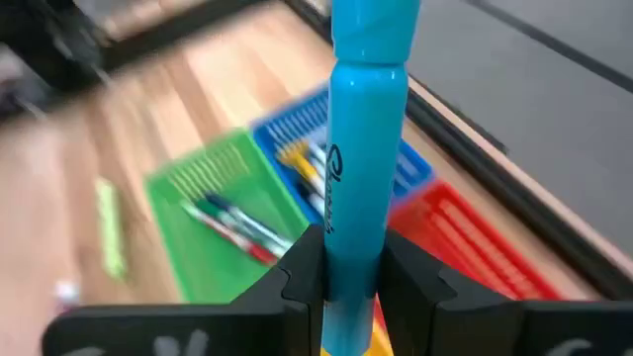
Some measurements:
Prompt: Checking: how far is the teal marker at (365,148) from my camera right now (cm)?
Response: 7.3cm

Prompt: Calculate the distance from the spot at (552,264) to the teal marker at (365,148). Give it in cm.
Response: 28.9cm

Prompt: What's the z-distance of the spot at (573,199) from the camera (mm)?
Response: 1197mm

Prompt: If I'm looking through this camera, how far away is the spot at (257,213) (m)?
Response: 0.339m

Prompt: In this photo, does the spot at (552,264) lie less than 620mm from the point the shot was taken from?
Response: Yes

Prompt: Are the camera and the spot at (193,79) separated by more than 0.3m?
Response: Yes

